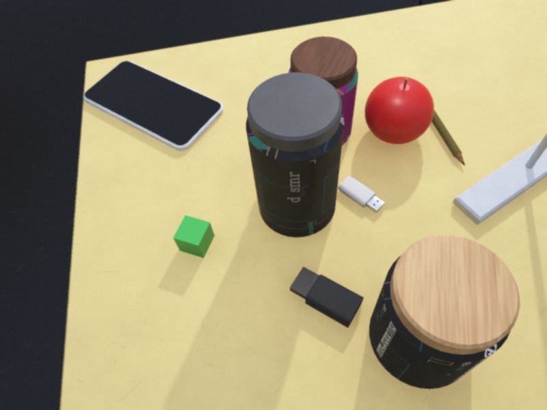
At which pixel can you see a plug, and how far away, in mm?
[327, 296], 359 mm

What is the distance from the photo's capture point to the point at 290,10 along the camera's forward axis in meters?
1.781

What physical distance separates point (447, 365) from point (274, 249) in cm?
17.8

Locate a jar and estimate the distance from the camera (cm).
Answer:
[442, 311], 25.7 cm

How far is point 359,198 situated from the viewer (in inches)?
16.33

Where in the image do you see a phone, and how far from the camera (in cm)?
(154,104), 50.0 cm

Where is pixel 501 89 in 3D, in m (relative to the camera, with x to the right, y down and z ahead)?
(0.252, -0.127, 0.491)

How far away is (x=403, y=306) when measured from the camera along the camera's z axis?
26.0 centimetres

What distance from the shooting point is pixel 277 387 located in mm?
338

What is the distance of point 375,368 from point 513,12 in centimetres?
48.5

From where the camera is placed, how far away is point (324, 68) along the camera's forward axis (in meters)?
0.382

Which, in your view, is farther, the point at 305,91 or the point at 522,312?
the point at 522,312

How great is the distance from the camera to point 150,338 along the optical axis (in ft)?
1.195

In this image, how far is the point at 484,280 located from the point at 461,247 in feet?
0.079

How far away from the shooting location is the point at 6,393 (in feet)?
3.425

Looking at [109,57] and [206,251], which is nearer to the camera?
[206,251]

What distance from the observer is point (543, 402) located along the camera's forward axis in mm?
321

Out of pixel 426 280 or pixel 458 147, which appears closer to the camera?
pixel 426 280

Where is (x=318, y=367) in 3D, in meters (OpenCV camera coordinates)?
(0.035, 0.125, 0.344)

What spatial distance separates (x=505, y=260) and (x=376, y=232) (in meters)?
0.110

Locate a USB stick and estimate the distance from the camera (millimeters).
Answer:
(360, 194), 417 millimeters
